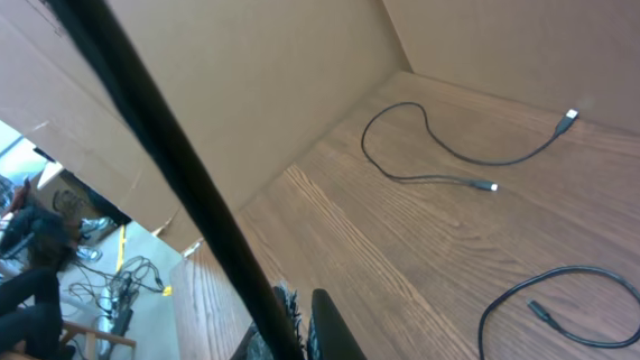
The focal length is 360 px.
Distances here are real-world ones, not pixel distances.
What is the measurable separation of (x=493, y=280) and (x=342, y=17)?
0.65 metres

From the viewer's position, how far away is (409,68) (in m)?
0.95

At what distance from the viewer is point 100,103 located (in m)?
0.70

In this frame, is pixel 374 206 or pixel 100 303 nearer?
pixel 374 206

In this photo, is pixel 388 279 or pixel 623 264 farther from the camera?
pixel 388 279

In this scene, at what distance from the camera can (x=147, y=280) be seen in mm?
2737

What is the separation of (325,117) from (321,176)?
183 mm

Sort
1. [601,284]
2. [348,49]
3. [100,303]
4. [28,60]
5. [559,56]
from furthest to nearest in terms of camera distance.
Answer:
1. [100,303]
2. [348,49]
3. [28,60]
4. [559,56]
5. [601,284]

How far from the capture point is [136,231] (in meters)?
3.42

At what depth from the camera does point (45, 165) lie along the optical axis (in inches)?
138.87

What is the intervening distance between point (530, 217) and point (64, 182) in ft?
12.98

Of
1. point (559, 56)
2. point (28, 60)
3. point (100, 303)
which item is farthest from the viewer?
point (100, 303)

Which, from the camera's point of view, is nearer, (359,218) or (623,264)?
(623,264)

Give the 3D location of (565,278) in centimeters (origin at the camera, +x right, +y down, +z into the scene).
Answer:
(29.8, 12.0, 45.1)

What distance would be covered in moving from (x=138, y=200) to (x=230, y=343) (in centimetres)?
39.3

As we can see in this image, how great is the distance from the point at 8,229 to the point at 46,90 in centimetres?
307.9

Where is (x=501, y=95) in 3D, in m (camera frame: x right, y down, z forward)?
(0.349, -0.162, 0.706)

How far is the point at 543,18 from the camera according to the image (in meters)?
0.51

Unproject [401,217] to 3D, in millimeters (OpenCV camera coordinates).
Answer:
(143, 65, 646)

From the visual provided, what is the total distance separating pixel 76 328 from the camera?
2.04 metres

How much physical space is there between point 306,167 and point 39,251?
11.657 ft

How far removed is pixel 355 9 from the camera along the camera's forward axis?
85.3 centimetres

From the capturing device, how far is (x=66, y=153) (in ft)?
2.35
